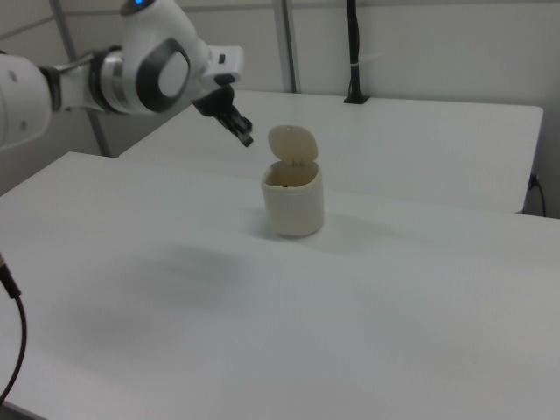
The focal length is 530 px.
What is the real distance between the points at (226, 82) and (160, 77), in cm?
13.9
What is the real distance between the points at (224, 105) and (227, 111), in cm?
1.5
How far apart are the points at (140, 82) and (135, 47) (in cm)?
5.3
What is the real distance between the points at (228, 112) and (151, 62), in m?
0.21
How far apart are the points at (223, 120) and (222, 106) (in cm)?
4.4
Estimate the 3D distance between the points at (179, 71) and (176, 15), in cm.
8.4
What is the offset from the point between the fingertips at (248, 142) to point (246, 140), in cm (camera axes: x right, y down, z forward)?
-0.2, 0.0, -2.6
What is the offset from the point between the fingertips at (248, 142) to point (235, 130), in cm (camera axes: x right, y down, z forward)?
-2.0, -1.4, -5.7
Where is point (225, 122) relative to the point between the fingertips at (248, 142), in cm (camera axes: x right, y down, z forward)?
-3.7, -2.6, -8.7
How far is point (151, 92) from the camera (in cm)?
76.7
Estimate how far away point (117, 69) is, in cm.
77.2
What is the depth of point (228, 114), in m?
0.95
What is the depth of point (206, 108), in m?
0.92
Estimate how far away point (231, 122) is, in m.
0.96
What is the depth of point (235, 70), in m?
0.86
